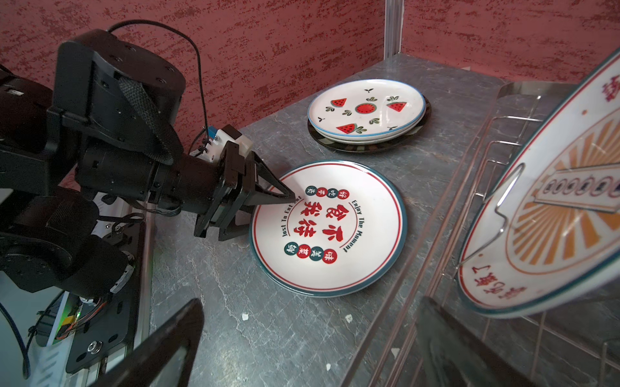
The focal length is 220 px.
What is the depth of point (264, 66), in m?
0.544
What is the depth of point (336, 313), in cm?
22.9
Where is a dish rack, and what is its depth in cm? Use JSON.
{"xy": [397, 368], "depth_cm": 18.9}
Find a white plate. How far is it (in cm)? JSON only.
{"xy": [360, 110], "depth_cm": 41.7}
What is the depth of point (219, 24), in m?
0.460
